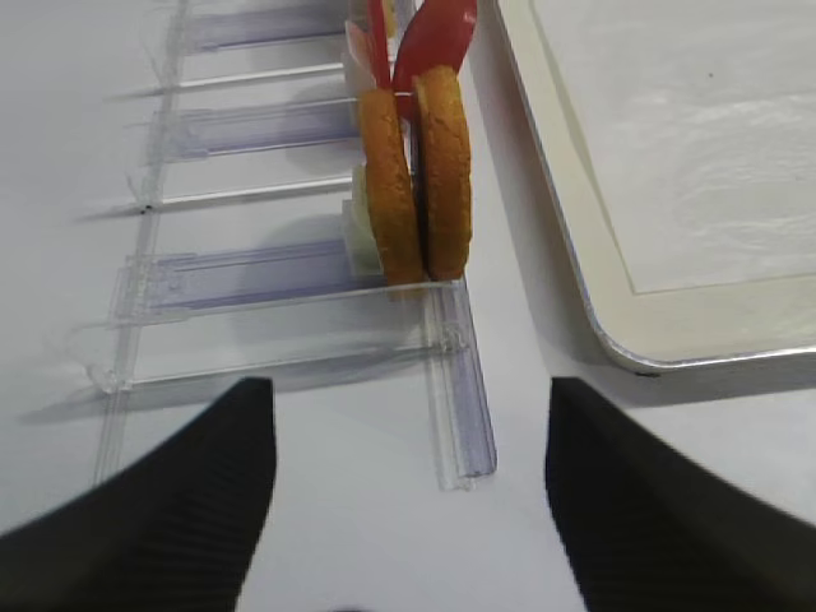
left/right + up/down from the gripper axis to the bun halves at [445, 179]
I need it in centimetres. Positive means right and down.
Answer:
(+1.5, -1.6)
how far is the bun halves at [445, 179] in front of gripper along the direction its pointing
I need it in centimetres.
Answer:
14.3
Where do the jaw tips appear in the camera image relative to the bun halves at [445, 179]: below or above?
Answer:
below
